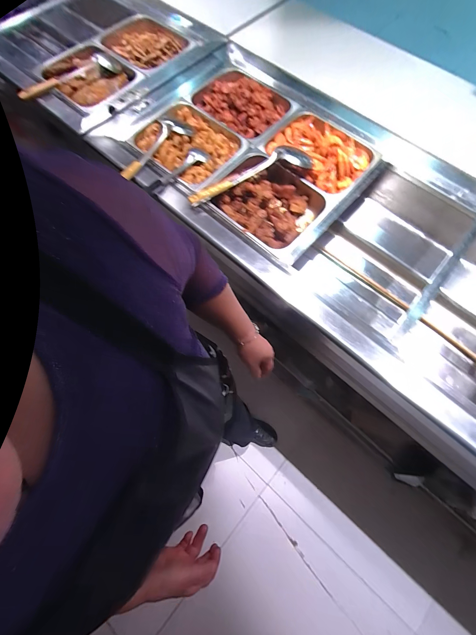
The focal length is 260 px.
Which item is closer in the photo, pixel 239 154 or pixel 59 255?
pixel 59 255

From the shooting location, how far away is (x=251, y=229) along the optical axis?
754 millimetres

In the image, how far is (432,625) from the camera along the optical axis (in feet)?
3.482

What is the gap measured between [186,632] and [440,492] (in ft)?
3.755

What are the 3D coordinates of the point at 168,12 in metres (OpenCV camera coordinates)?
(-0.245, -1.069, 0.923)

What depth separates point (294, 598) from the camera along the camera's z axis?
1085mm

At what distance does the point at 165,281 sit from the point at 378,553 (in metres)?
1.551

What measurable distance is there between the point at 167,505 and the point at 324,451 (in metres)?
1.174

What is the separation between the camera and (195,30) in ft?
2.850

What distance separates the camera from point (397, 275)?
2.940 feet

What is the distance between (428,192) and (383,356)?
1.898ft

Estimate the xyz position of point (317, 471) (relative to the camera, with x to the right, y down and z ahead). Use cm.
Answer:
(36.6, 71.0, 121.9)

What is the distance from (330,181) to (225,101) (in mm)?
424

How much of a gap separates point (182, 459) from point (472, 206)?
100.8 centimetres

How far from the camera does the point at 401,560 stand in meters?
1.137

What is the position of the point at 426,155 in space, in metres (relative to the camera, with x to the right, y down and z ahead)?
(0.593, -0.508, 0.830)

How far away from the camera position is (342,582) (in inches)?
43.35

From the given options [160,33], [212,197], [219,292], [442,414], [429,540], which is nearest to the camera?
[219,292]

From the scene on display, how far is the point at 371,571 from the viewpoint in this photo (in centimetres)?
112.9

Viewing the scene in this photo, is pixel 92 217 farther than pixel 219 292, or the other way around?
pixel 219 292

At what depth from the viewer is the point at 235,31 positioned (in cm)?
100.6

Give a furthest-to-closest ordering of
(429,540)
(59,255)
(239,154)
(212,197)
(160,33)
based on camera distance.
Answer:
(429,540) → (160,33) → (239,154) → (212,197) → (59,255)

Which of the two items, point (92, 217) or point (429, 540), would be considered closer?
point (92, 217)
